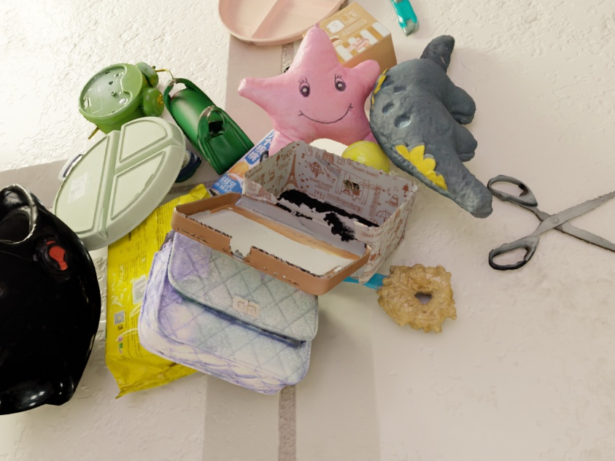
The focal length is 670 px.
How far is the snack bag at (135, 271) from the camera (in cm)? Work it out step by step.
Edge pixels: (202, 185), (118, 396)
True size ~ 28.3 cm
Size in the image = sqrt((202 - 118)**2 + (396 - 185)**2) = 227 px
Depth = focal length * true size / size in the image = 670 * 28.3 / 227 = 83.5 cm
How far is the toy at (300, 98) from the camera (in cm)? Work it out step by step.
Edge pixels: (237, 89), (372, 89)
True size ~ 17.5 cm
Size in the image = 372 - 237 = 135 px
Depth = focal length * true size / size in the image = 670 * 17.5 / 135 = 86.9 cm
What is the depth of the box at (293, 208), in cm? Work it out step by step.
Edge pixels: (177, 207), (373, 276)
True size ~ 22.8 cm
Size in the image = sqrt((373 - 177)**2 + (276 - 207)**2) = 208 px
Depth = focal length * true size / size in the image = 670 * 22.8 / 208 = 73.4 cm
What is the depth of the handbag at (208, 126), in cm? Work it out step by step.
Edge pixels: (169, 83), (238, 160)
True size ~ 14.5 cm
Size in the image = sqrt((238 - 169)**2 + (160 - 83)**2) = 103 px
Depth = focal length * true size / size in the image = 670 * 14.5 / 103 = 94.3 cm
